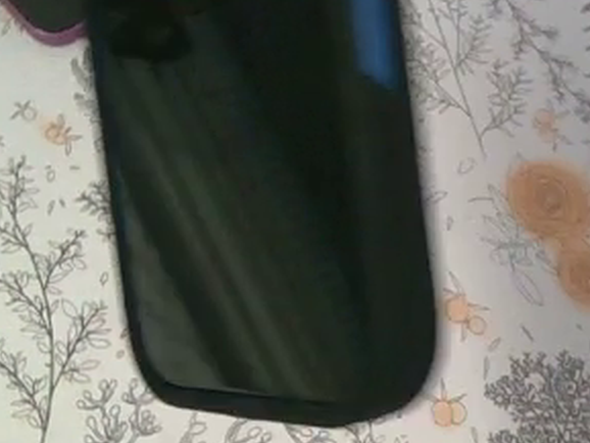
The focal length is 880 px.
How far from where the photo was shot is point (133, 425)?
0.340 m

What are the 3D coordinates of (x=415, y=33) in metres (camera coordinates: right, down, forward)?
(0.061, -0.093, 0.445)

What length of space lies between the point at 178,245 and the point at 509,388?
26.1 cm

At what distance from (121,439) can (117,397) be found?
0.055 feet

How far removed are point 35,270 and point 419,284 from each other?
28.1 centimetres

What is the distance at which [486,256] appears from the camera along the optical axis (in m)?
0.393

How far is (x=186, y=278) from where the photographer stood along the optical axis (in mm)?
136

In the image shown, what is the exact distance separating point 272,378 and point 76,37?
1.044ft

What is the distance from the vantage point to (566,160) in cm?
42.3

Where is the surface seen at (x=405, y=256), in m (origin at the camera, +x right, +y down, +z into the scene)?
(0.013, 0.004, 0.105)

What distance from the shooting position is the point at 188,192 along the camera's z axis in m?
0.133

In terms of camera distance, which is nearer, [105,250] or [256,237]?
[256,237]

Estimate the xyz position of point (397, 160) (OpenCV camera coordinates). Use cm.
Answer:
(1.2, -0.7, 10.5)

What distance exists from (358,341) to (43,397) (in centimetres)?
25.9

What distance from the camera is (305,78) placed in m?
0.109

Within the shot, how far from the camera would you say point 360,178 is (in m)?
0.104

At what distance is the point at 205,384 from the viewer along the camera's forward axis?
13.8 cm

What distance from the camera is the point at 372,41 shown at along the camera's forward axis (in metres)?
0.104

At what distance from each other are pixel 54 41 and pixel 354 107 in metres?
0.330
